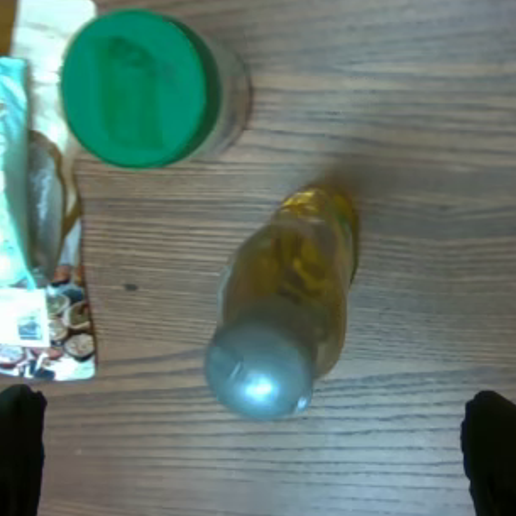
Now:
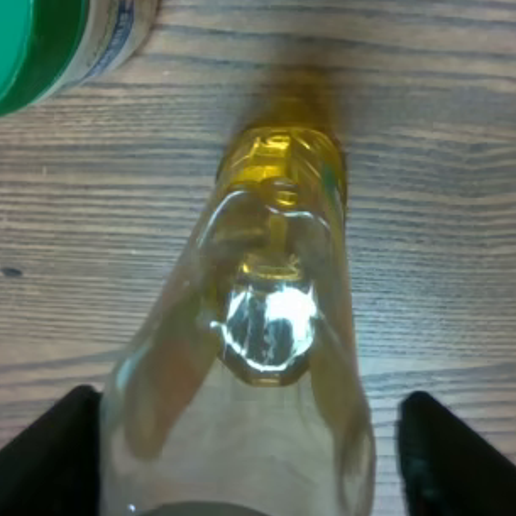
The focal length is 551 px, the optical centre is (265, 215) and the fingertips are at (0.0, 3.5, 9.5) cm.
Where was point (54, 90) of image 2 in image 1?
[194, 154]
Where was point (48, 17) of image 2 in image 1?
[207, 113]
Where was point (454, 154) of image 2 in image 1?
[429, 212]
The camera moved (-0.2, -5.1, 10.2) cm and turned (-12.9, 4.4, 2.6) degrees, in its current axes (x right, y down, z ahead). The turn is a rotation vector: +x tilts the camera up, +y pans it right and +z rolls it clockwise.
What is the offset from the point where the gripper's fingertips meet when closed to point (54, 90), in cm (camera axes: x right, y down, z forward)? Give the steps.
Match in image 1: (194, 154)
Lens distortion: small
With the camera's turn undone = (194, 154) rotated by (12.9, -4.4, -2.6) degrees = (140, 26)
Parallax in x = 140 - 54 = 86 px
Pixels from centre = 140 - 265 = -125 px
Depth = (focal length * move right - pixels from centre * move ahead) / parallax = (551 * (-0.2) - (-125) * 10.2) / 86 = (-110.2 - (-1275)) / 86 = 1164.8 / 86 = 13.5 cm
Right of the camera = (x - centre x) * depth / focal length = (54 - 265) * 13.5 / 551 = -5.2 cm
Down from the camera = (y - centre y) * depth / focal length = (90 - 215) * 13.5 / 551 = -3.1 cm
Offset = (right, down, depth) - fingertips = (-5.2, -3.1, 13.5) - (0.0, 3.5, 9.5) = (-5.2, -6.6, 4.0) cm
Between the fingers? no
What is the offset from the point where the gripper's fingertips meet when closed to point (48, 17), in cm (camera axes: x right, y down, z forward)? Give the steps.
Match in image 1: (207, 113)
Lens distortion: small
With the camera's turn undone = (207, 113) rotated by (12.9, -4.4, -2.6) degrees = (150, -21)
Parallax in x = 150 - 48 = 102 px
Pixels from centre = 150 - 265 = -115 px
Depth = (focal length * move right - pixels from centre * move ahead) / parallax = (551 * (-0.2) - (-115) * 10.2) / 102 = (-110.2 - (-1173)) / 102 = 1062.8 / 102 = 10.4 cm
Right of the camera = (x - centre x) * depth / focal length = (48 - 265) * 10.4 / 551 = -4.1 cm
Down from the camera = (y - centre y) * depth / focal length = (17 - 215) * 10.4 / 551 = -3.7 cm
Offset = (right, down, depth) - fingertips = (-4.1, -3.7, 10.4) - (0.0, 3.5, 9.5) = (-4.1, -7.2, 0.9) cm
Between the fingers? no
